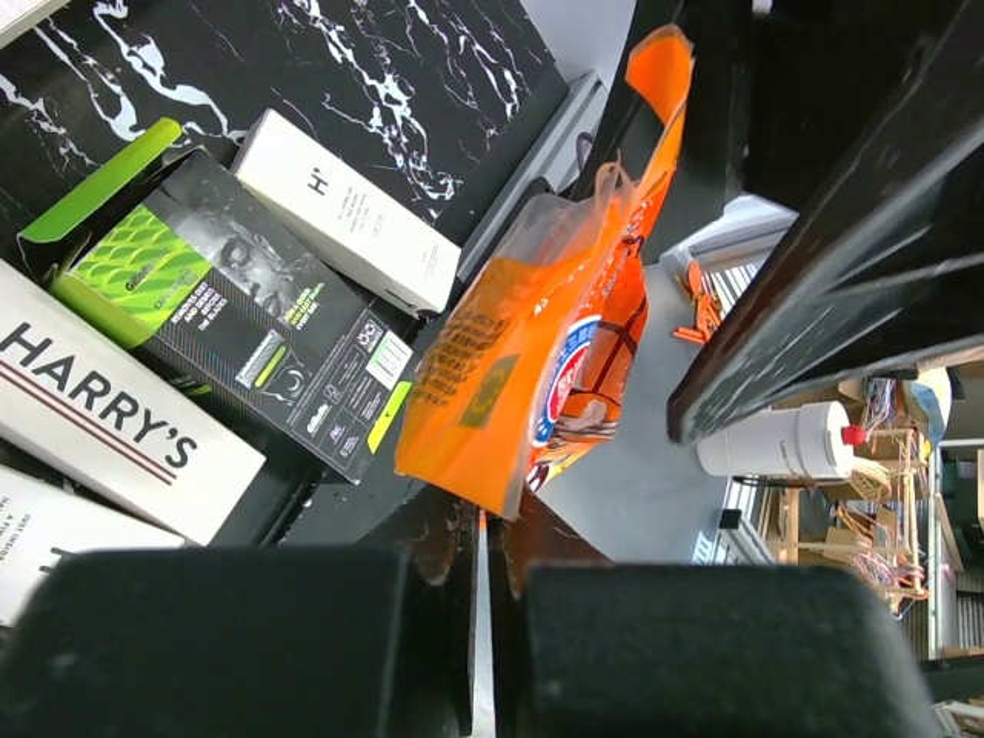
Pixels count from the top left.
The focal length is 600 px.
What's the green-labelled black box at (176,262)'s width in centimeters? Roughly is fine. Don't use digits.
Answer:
ten centimetres
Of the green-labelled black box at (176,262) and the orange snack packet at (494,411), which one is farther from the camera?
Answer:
the green-labelled black box
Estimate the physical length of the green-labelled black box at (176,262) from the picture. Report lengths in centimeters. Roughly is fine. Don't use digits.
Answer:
twenty centimetres
